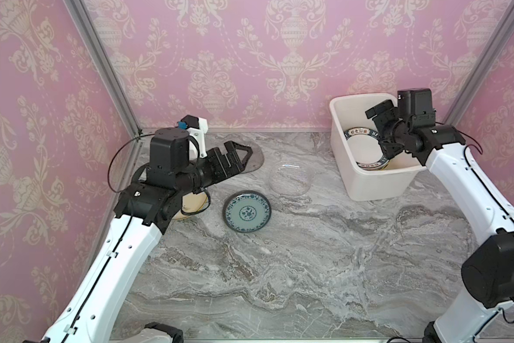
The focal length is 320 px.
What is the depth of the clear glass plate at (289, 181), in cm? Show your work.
Opposite edges: (276, 168), (302, 194)
Real size ≈ 12.9 cm
Size in the image = √((302 − 276)² + (194 − 168)²) = 37 px
Distance = focal length × real size ÷ size in the image = 320 × 12.9 ÷ 37 = 111.6 cm
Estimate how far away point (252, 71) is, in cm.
107.3
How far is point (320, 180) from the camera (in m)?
1.096
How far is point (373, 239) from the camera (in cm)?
95.7
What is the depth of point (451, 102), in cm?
117.7
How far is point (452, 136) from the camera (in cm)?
59.5
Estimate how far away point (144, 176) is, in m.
1.104
